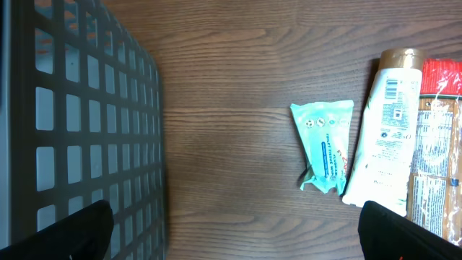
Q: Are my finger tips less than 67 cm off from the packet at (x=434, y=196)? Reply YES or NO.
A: YES
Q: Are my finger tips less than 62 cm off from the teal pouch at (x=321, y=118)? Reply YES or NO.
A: YES
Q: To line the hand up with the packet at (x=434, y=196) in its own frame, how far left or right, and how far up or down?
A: right 25.1 cm and down 12.7 cm
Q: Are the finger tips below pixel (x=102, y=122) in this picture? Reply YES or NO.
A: YES
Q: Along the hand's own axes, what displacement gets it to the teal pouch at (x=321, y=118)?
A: right 12.1 cm, down 5.1 cm and forward 22.1 cm
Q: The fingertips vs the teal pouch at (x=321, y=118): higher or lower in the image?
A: lower
